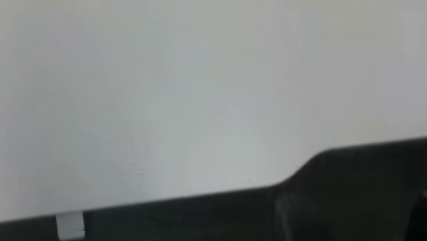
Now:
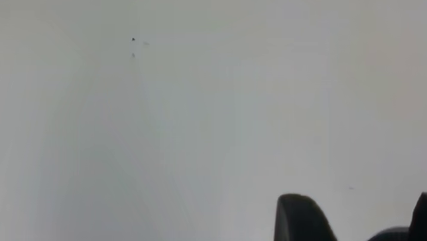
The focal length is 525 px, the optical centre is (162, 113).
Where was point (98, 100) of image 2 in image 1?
[9, 36]
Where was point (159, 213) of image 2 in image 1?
[91, 156]
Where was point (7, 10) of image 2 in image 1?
out of view
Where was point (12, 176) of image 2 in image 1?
out of view
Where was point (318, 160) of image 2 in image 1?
[251, 82]
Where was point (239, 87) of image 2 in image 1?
[164, 7]
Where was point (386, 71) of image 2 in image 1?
out of view
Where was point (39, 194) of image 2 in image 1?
out of view
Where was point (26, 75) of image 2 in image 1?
out of view
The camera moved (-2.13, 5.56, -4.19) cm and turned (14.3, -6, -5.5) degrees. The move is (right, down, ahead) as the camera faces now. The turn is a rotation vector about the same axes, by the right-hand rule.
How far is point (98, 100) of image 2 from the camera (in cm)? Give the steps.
Same point in image 1: (9, 36)
Lens distortion: small
With the camera's turn undone = (9, 36) rotated by (-14.3, 6, 5.5) degrees = (70, 157)
Parallax in y = 157 - 100 = 57 px
Pixels from centre = 157 - 113 = 44 px
Depth = (focal length * move down - pixels from centre * move ahead) / parallax = (525 * 5.56 - 44 * (-4.19)) / 57 = (2919 - (-184.36)) / 57 = 3103.36 / 57 = 54.4 cm
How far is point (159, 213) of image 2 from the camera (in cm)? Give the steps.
Same point in image 1: (91, 156)
Lens distortion: small
With the camera's turn undone = (91, 156) rotated by (-14.3, 6, 5.5) degrees = (134, 288)
Parallax in y = 288 - 213 = 75 px
Pixels from centre = 288 - 113 = 175 px
Depth = (focal length * move down - pixels from centre * move ahead) / parallax = (525 * 5.56 - 175 * (-4.19)) / 75 = (2919 - (-733.25)) / 75 = 3652.25 / 75 = 48.7 cm
